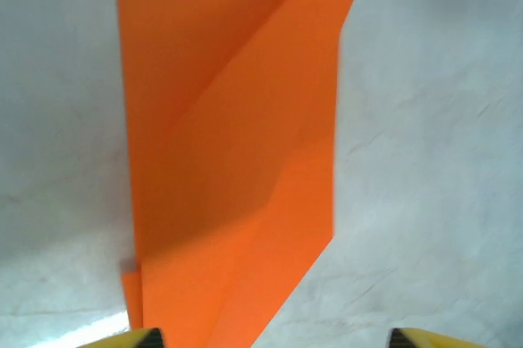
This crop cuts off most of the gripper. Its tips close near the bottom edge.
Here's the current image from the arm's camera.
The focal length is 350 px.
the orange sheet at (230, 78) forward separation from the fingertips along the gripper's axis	8 cm
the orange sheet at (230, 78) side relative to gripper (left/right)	Left
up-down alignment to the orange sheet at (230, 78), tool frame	6 cm up
